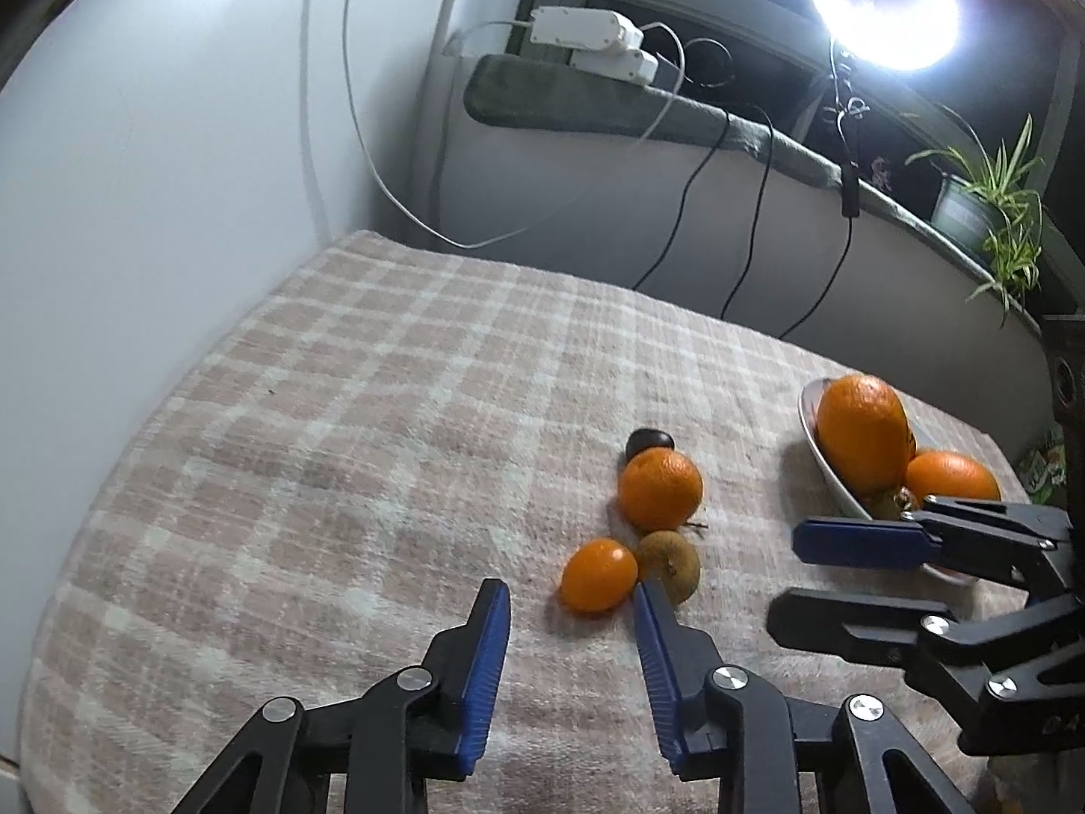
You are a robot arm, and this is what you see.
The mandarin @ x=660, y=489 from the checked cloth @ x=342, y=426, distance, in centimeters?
Just about 14.6 cm.
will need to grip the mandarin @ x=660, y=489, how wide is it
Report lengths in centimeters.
Something like 3.8 cm.
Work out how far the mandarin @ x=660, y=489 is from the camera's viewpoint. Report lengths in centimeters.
Its depth is about 18.4 cm.
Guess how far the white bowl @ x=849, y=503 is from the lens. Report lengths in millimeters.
Somewhere near 201 mm.
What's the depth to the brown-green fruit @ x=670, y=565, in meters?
About 0.164 m.
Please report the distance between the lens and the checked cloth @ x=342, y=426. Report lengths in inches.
Roughly 7.6 in from the viewpoint.
